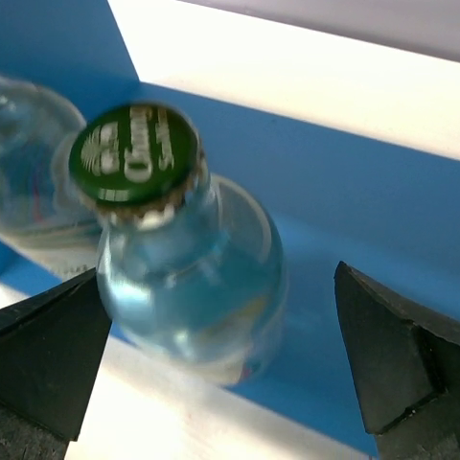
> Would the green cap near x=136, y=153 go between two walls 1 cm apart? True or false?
False.
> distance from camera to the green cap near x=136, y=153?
7.5 cm.
